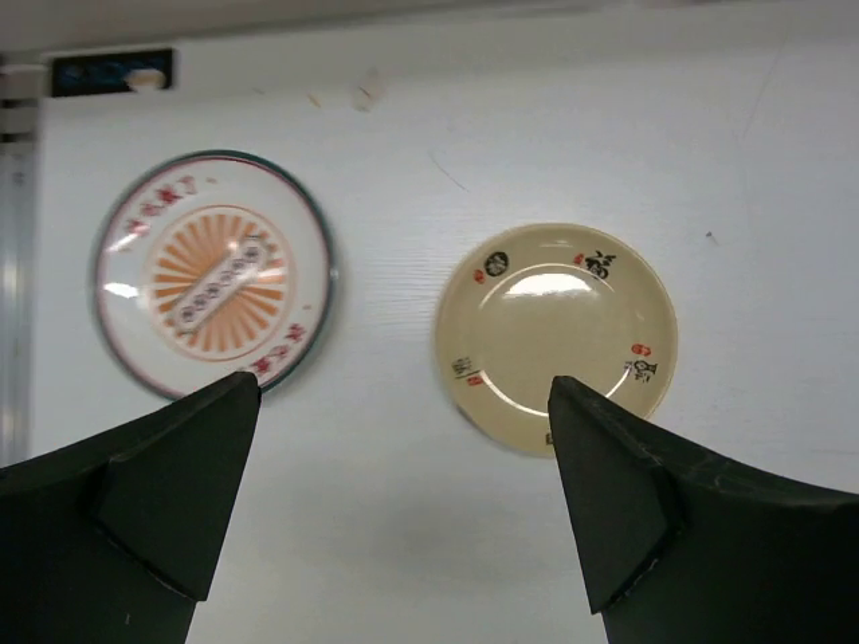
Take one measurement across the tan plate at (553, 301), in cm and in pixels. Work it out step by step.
Real span ≈ 16.5 cm
Edges: (442, 379), (663, 288)
Span in the image = √((663 − 442)² + (379 − 288)²) = 239 px
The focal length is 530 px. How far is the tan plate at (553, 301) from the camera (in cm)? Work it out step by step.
Depth = focal length × real span ÷ span in the image = 530 × 16.5 ÷ 239 = 36.6 cm
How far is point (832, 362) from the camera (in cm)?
34.9
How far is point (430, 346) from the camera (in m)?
0.377
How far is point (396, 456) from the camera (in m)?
0.374
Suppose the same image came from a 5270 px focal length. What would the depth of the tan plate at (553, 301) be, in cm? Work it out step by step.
Depth = focal length × real span ÷ span in the image = 5270 × 16.5 ÷ 239 = 363.8 cm
